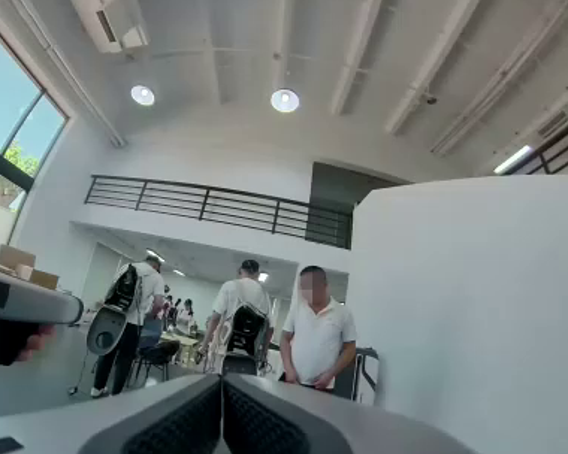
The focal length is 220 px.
Range to point (39, 405)? In centimeters, please. Reply in plain English. -> Relative to the camera, point (39, 405) sits at a depth of 74 centimeters.
Find the depth of point (399, 182). In centimeters, please. Reply in plain English. -> Seen from the camera, point (399, 182) lies at a depth of 522 centimeters.
i need the depth for point (183, 64)
In centimeters, please. Reply in plain English. -> From the viewpoint of this photo, point (183, 64) is 406 centimeters away.
Is point (144, 94) more than 700 centimeters from where the picture was taken? True or false? -> False.
distance from point (144, 94) to point (169, 112)? In centimeters, please. Reply in plain English. -> Measured point to point, point (144, 94) and point (169, 112) are 120 centimeters apart.
What's the distance between point (383, 377) and point (399, 182)? In centimeters, please. Reply in plain English. -> The estimated distance from point (399, 182) to point (383, 377) is 431 centimeters.
how far away is point (308, 254) from the camera in this shot
In centimeters, please. Reply in plain English. -> Looking through the camera, point (308, 254) is about 431 centimeters away.
Please report the distance between the lens and point (169, 112). In centimeters, please. Reply in plain English. -> The range from the camera to point (169, 112) is 503 centimeters.
